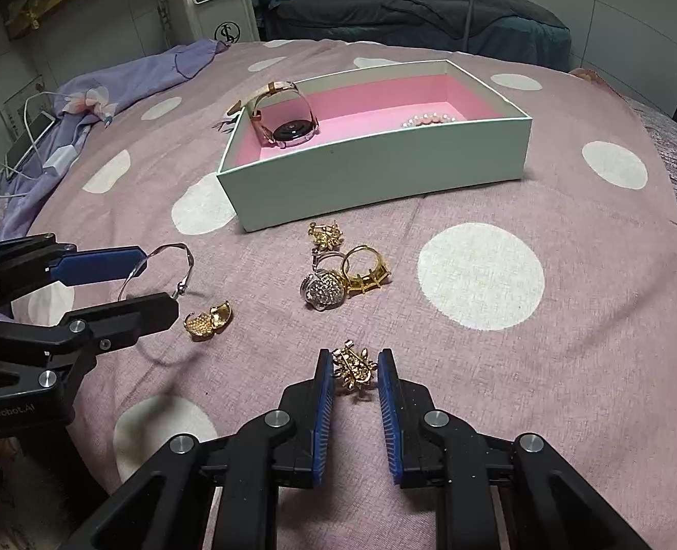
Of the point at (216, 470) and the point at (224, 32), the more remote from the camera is the point at (224, 32).
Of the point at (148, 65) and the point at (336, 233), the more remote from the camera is the point at (148, 65).
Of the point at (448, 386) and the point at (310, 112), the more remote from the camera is the point at (310, 112).
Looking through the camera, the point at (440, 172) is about 0.183 m away.
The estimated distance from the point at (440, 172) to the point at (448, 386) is 0.129 m.
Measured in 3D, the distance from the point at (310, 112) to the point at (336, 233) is 0.171 m.
